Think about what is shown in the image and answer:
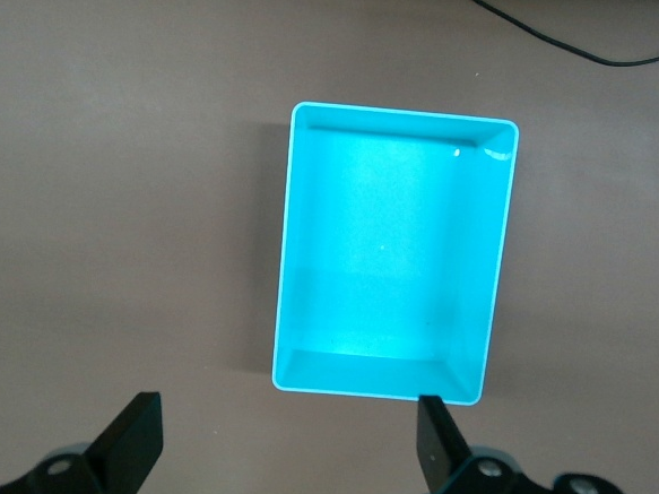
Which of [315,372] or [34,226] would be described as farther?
[34,226]

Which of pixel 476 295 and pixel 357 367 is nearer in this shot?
pixel 476 295

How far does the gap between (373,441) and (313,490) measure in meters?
0.114

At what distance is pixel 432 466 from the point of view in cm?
12.8

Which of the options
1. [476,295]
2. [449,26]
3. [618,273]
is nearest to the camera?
[476,295]

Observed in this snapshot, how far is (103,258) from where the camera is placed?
0.577 meters

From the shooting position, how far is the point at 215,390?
602 mm

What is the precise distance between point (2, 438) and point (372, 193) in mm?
623

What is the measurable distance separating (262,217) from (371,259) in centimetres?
15.2

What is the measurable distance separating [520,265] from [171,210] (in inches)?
18.38

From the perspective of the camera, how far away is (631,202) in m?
0.573

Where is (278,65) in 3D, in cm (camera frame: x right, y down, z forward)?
(-6.4, -22.9, 54.7)

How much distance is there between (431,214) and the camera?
57.1 centimetres

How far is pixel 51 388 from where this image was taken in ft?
1.969

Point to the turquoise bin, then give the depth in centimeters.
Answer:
(491, 257), 47.4 centimeters

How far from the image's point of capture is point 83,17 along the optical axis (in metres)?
0.537

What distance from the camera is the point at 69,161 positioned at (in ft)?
1.837

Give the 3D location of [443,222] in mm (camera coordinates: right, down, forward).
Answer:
(148, -32, 572)
